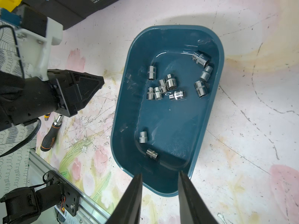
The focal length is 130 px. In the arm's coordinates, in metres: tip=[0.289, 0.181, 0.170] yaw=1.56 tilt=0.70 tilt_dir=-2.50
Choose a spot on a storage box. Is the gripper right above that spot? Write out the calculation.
Storage box: at (174, 120)
Spot straight below the gripper: (197, 145)
Gap right in the picture: about -0.044 m
Gap up in the picture: about 0.043 m
Picture right, in the arm's axes = (cos(yaw), sin(yaw)) = (cos(1.56), sin(1.56)) = (0.011, 1.000)
Picture up, in the arm's axes = (-sin(yaw), cos(yaw)) = (-1.000, 0.011)
Move = gap right * picture right + gap up * picture up = -0.044 * (0.011, 1.000) + 0.043 * (-1.000, 0.011) = (-0.043, -0.044) m
Goal = tip + move = (0.289, 0.181) + (-0.043, -0.044) = (0.246, 0.137) m
Length of the move = sqrt((-0.043)^2 + (-0.044)^2) = 0.062 m
Lined up (within 0.02 m)? 0.062 >= 0.02, so no
